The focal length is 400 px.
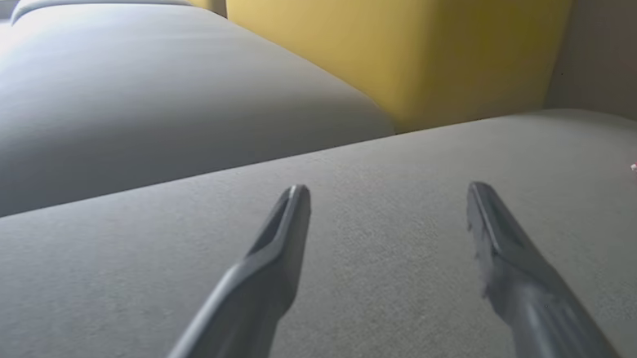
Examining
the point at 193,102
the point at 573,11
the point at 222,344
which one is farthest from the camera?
the point at 573,11

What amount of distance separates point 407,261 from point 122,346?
0.146 metres

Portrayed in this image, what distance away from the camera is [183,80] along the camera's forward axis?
0.606 meters

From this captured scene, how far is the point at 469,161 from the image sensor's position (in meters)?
0.356

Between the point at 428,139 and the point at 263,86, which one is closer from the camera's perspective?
the point at 428,139

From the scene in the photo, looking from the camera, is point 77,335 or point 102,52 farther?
point 102,52

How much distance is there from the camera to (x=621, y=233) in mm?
254

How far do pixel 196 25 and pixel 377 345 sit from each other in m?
0.991

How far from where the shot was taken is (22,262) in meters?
0.253

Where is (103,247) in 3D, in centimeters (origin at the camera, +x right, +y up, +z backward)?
(-12.7, -4.1, -26.2)

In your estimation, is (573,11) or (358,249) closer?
(358,249)

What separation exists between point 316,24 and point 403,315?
0.783 meters

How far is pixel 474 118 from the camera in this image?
0.651 m

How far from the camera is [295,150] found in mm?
552

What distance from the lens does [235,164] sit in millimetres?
515

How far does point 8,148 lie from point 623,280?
56.0 centimetres

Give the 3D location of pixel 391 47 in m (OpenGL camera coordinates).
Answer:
(0.122, 0.221, -0.651)

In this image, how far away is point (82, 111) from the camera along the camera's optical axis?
0.508 m

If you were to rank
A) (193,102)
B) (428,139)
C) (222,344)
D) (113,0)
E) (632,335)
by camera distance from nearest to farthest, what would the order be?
1. (222,344)
2. (632,335)
3. (428,139)
4. (193,102)
5. (113,0)

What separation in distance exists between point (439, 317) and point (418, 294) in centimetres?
1.8

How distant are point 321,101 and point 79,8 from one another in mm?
940

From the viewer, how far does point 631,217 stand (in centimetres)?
27.3

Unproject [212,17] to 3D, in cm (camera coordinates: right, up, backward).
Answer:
(-30.6, 47.5, -120.8)
